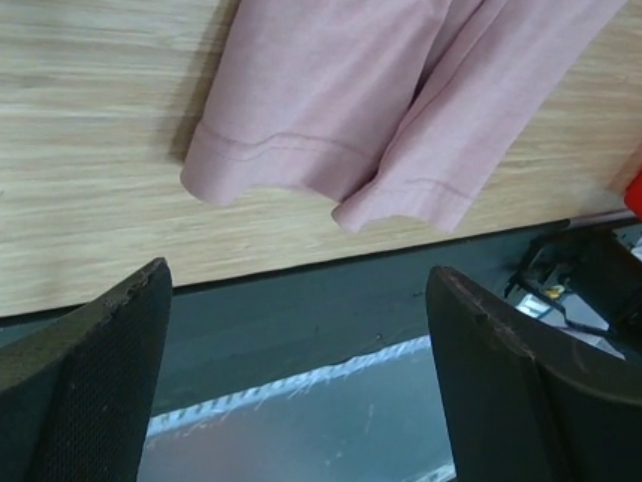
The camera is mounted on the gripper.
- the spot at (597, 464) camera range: 6.6 centimetres.
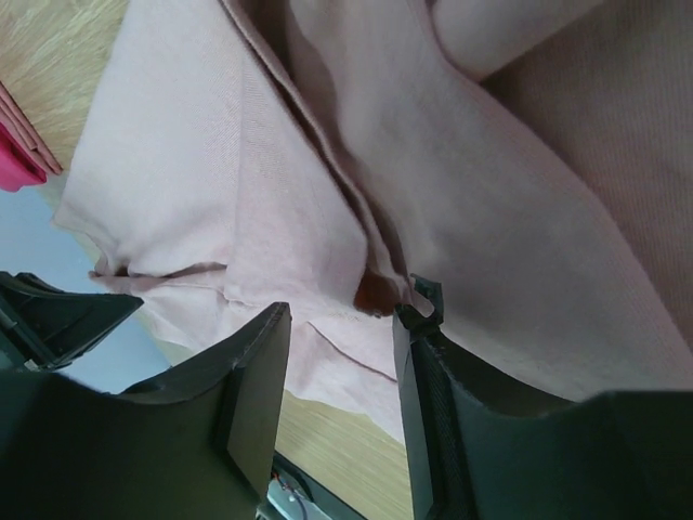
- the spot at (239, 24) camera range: 11.7 centimetres.
